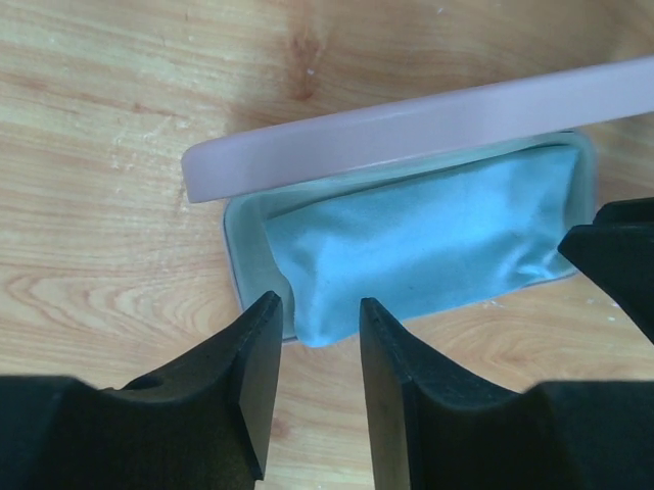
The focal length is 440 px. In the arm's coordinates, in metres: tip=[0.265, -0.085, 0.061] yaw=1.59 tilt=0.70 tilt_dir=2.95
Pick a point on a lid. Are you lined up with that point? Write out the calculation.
Lid: at (247, 162)
Going straight down, the gripper lands at: (305, 277)
Gap right in the picture ≈ -0.022 m
Gap up in the picture ≈ 0.046 m
Picture right, in the arm's axes = (cos(yaw), sin(yaw)) = (cos(1.59), sin(1.59)) = (-0.019, 1.000)
Picture up, in the arm's axes = (-sin(yaw), cos(yaw)) = (-1.000, -0.019)
Move = gap right × picture right + gap up × picture up = -0.022 × (-0.019, 1.000) + 0.046 × (-1.000, -0.019) = (-0.046, -0.023) m
Goal = tip + move = (0.265, -0.085) + (-0.046, -0.023) = (0.219, -0.108) m
Distance to move = √((-0.046)² + (-0.023)²) = 0.051 m
Lined up (within 0.02 m)? 0.051 ≥ 0.02, so no
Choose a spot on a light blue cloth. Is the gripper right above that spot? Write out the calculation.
Light blue cloth: at (431, 242)
Going straight down, the gripper lands at: (305, 277)
Gap right in the picture ≈ 0.057 m
Gap up in the picture ≈ 0.013 m
Picture right, in the arm's axes = (cos(yaw), sin(yaw)) = (cos(1.59), sin(1.59)) = (-0.019, 1.000)
Picture up, in the arm's axes = (-sin(yaw), cos(yaw)) = (-1.000, -0.019)
Move = gap right × picture right + gap up × picture up = 0.057 × (-0.019, 1.000) + 0.013 × (-1.000, -0.019) = (-0.014, 0.057) m
Goal = tip + move = (0.265, -0.085) + (-0.014, 0.057) = (0.251, -0.028) m
Distance to move = √((-0.014)² + 0.057²) = 0.059 m
Lined up (within 0.02 m)? 0.059 ≥ 0.02, so no
